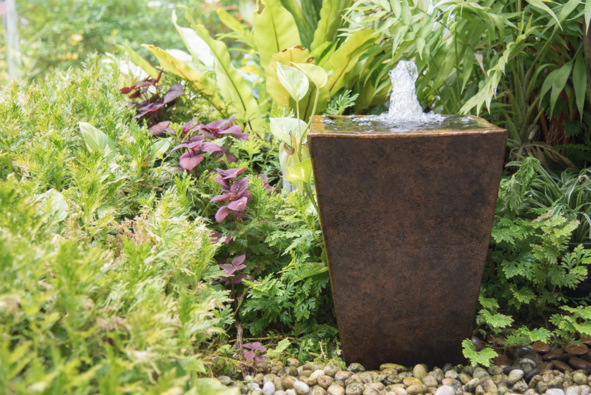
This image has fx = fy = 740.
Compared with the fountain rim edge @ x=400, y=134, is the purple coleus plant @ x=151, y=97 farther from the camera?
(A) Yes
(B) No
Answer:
A
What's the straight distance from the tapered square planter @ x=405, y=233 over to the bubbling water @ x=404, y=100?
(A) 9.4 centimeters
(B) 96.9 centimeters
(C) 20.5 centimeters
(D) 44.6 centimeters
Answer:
D
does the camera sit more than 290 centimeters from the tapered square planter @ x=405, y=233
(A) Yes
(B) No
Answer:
B
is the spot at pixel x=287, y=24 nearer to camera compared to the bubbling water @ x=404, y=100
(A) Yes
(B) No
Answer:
B
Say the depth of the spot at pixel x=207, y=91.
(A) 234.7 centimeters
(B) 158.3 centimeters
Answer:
A
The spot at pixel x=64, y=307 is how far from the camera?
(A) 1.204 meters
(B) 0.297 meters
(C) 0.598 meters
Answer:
A
